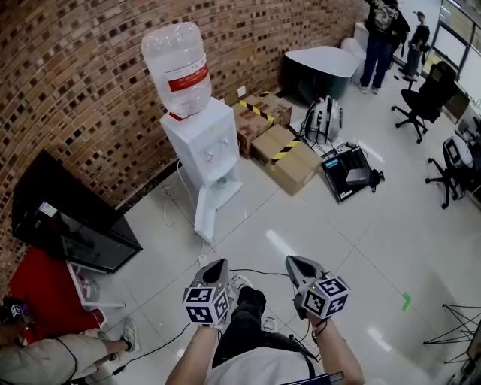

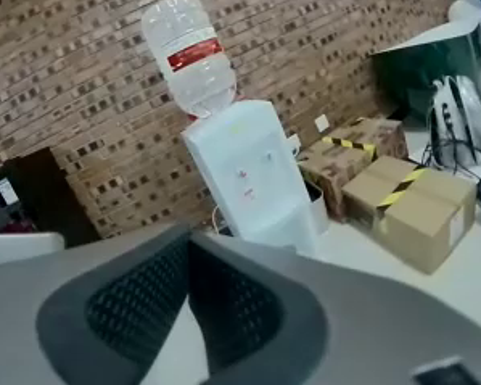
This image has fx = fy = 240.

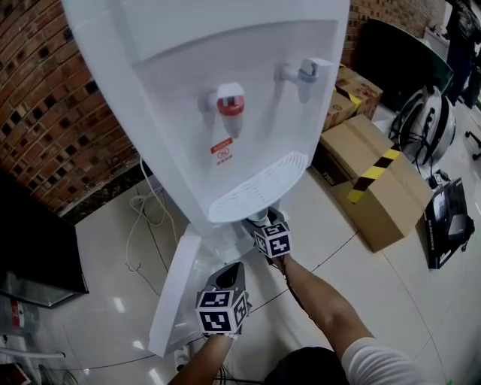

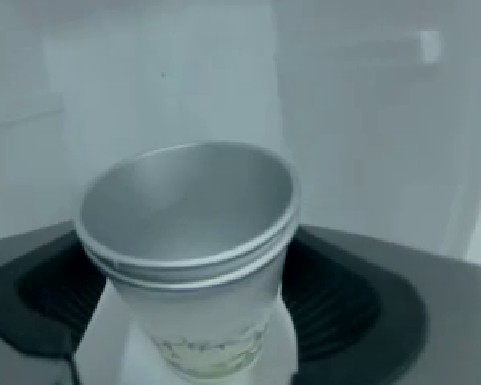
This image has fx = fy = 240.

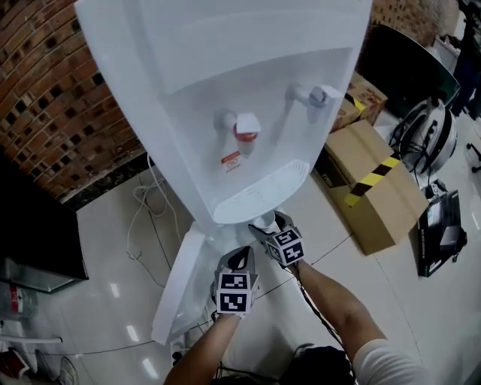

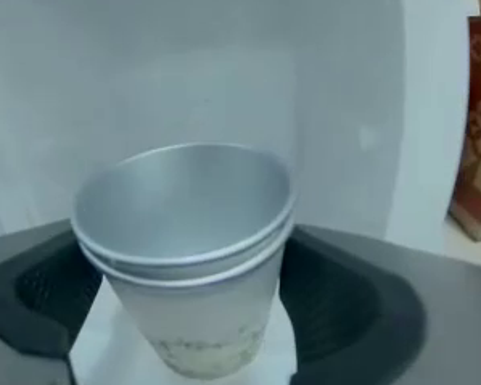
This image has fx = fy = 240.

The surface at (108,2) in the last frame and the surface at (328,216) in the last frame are 13.7 inches apart.
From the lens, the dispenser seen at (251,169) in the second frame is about 31.9 inches away.
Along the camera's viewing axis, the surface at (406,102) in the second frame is 60.4 inches out.
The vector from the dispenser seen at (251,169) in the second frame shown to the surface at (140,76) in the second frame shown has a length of 30.6 inches.
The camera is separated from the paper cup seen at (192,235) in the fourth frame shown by 4.3 inches.
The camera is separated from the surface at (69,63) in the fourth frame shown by 5.8 inches.
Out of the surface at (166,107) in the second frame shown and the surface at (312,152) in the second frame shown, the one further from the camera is the surface at (312,152) in the second frame shown.
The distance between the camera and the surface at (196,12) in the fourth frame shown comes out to 5.7 inches.
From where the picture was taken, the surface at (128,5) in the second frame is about 34.9 inches away.
